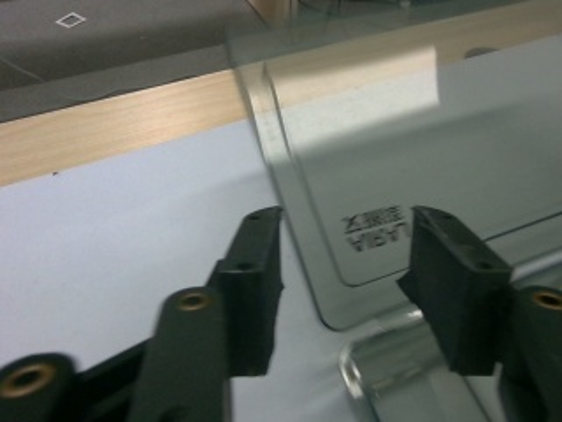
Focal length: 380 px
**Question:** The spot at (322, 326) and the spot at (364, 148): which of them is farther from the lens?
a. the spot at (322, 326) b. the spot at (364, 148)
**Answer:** b

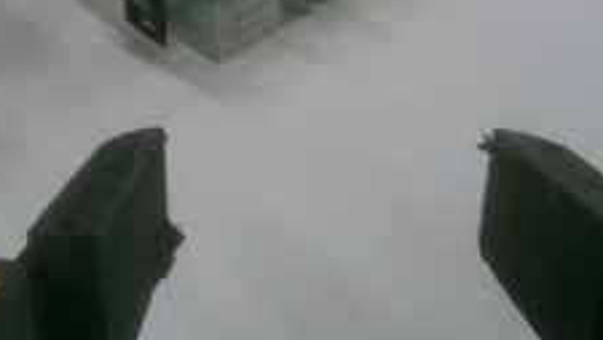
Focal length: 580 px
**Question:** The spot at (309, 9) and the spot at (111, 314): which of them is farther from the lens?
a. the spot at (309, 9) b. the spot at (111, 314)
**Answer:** a

